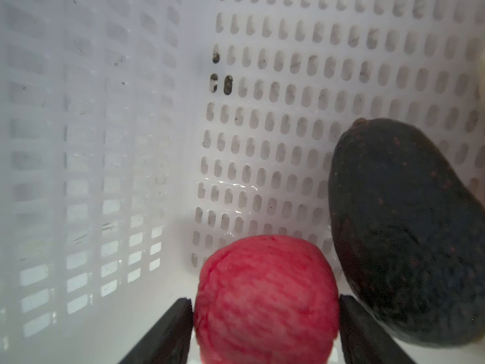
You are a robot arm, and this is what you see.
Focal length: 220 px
Which of the black avocado or the pink ball does not have the other one to its left, from the camera's view?
the pink ball
Sweeping the pink ball farther from the black avocado: fingers go on which side of the pink ball, left or right, in the camera view?
right
Working up from the photo's lower edge, would the black avocado be met sooner than the pink ball?
no
Is the claim 'the white basket @ column 94, row 165 is not on the left side of the photo' correct?
no
